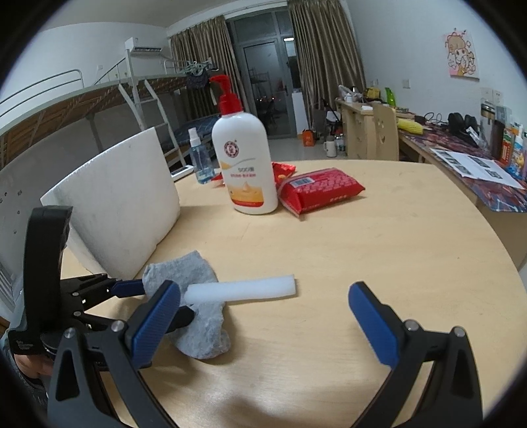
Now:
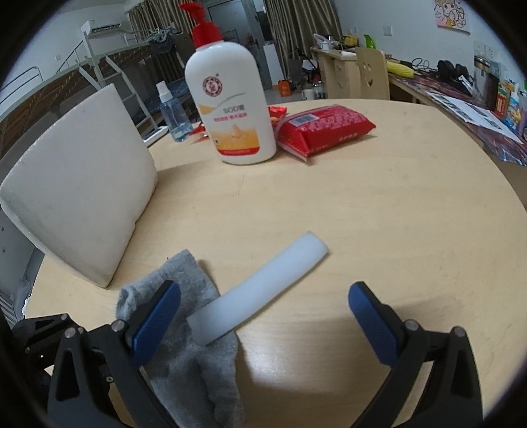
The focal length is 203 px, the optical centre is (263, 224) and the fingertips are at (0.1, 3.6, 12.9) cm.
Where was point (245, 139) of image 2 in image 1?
[253, 194]
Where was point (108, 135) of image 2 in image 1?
[144, 170]
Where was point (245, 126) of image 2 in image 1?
[254, 185]
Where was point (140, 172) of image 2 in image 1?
[166, 204]
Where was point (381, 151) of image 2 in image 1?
[365, 211]
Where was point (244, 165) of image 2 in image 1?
[250, 214]
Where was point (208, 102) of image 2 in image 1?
[227, 160]
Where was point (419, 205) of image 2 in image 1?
[385, 259]
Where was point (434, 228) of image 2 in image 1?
[394, 278]
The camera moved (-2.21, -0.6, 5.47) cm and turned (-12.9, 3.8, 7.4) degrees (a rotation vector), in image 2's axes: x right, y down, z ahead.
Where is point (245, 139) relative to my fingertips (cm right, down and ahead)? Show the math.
In image 1: (253, 194)
Lens distortion: small
Corrected for the turn = (253, 194) rotated by (12.9, -3.8, -7.4) degrees = (231, 147)
Shift in x = 231 − 245 = -14 px
Pixels from centre = 231 − 263 = -32 px
Depth = (focal length × move right − pixels from centre × move ahead) / shift = (203 × (-2.21) − (-32) × 5.47) / (-14) = (-448.63 − (-175.04)) / (-14) = -273.59 / (-14) = 19.5 cm
Right of the camera ≈ -1.9 cm
Down from the camera ≈ -8.8 cm
From the fingertips = (right, down, depth) − fingertips = (-1.9, -8.8, 19.5) − (0.1, 3.6, 12.9) = (-2.0, -12.4, 6.6) cm
Would the fingertips close on that exact spot? no
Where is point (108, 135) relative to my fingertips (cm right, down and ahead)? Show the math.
In image 1: (144, 170)
Lens distortion: too large to triangulate
Depth by eye ≈ 15.5 cm
Right of the camera ≈ -16.9 cm
Down from the camera ≈ -9.6 cm
From the fingertips = (right, down, depth) − fingertips = (-16.9, -9.6, 15.5) − (0.1, 3.6, 12.9) = (-17.0, -13.2, 2.6) cm
Would the fingertips close on that exact spot? no
